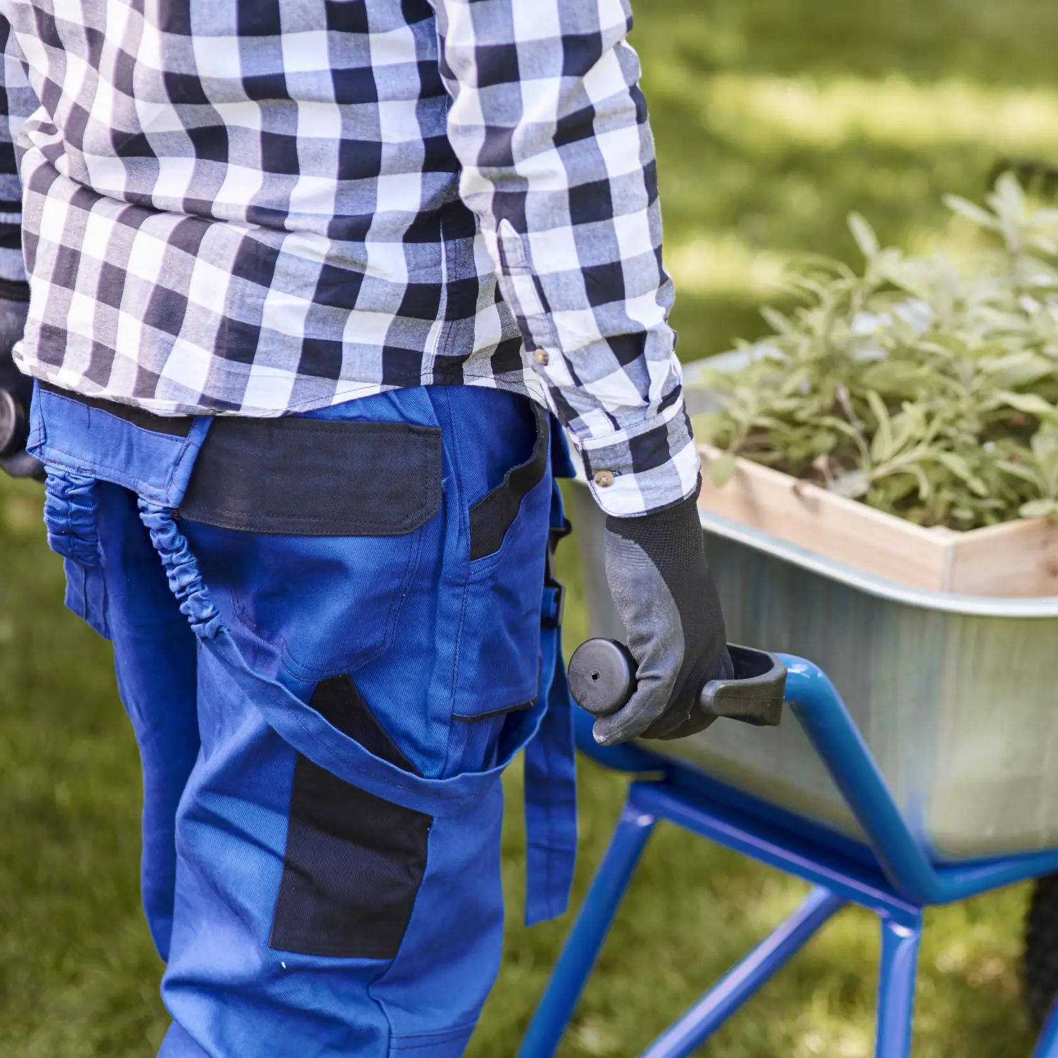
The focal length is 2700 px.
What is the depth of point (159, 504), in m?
2.062
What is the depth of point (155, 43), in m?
1.979
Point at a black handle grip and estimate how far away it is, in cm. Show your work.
Location: (715, 699)
Opposite edges: (567, 672), (782, 690)
Span in pixels = √((782 − 567)² + (690 − 672)²) = 216 px
Physical span ≈ 17.0 cm
Distance = focal length × physical span ÷ span in pixels = 2700 × 17.0 ÷ 216 = 212.5 cm
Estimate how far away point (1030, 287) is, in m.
2.782
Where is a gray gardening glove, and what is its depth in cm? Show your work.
Location: (664, 625)
Opposite edges: (664, 510), (664, 736)
Span in pixels = 736 − 510 = 226 px
Physical span ≈ 17.6 cm
Distance = focal length × physical span ÷ span in pixels = 2700 × 17.6 ÷ 226 = 210.3 cm
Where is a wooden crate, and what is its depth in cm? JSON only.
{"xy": [1004, 544], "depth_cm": 250.9}
